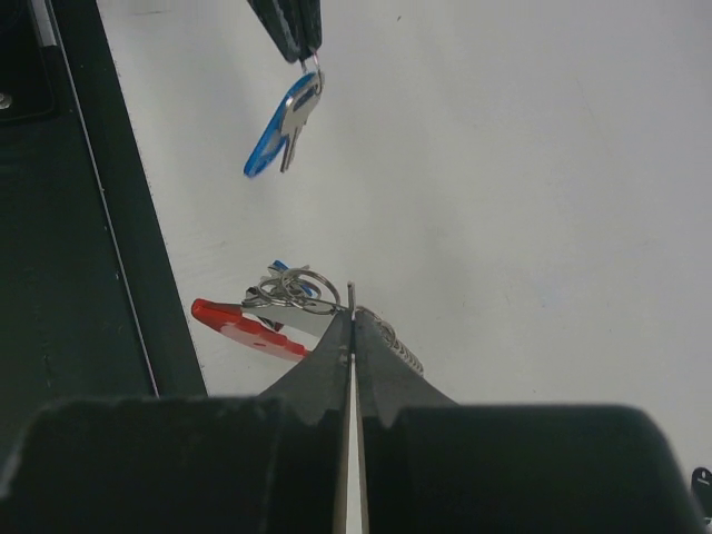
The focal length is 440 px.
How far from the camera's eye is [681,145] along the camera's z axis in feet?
1.57

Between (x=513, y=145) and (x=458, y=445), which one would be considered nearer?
(x=458, y=445)

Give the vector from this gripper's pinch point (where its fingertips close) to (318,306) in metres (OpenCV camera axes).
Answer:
(-0.012, -0.006, 0.005)

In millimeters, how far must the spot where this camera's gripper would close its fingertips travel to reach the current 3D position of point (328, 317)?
10

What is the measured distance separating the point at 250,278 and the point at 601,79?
435mm

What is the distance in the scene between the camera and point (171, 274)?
1.120 feet

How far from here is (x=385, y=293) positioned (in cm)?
37.2

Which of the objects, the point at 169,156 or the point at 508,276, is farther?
the point at 508,276

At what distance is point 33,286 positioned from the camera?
31.5cm

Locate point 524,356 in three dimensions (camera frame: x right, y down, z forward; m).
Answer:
(0.149, 0.075, 0.386)

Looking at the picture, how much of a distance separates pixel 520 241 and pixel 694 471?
10.36 inches

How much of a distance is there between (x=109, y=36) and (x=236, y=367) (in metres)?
0.30

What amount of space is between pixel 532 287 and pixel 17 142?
17.58 inches

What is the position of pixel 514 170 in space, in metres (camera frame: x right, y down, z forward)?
(0.155, -0.101, 0.426)

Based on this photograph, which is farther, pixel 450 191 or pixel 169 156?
pixel 450 191

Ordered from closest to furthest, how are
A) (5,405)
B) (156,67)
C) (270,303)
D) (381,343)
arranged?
1. (381,343)
2. (270,303)
3. (5,405)
4. (156,67)

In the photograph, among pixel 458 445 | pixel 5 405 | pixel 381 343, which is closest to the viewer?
pixel 458 445

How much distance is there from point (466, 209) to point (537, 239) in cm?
7.6

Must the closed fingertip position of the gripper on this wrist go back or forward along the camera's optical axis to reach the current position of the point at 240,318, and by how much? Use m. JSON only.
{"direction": "forward", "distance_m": 0.039}

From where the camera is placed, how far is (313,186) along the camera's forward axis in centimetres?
38.0

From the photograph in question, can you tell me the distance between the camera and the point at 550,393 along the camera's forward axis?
0.38m

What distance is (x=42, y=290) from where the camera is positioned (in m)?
0.32

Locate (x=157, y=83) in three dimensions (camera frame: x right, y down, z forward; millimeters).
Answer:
(-172, -163, 371)

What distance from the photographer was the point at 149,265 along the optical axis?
0.34m

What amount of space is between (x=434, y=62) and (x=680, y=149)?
29.3 cm

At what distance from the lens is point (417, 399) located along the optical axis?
0.257 ft

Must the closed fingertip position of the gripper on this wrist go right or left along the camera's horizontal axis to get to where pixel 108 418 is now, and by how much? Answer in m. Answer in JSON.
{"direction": "left", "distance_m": 0.018}
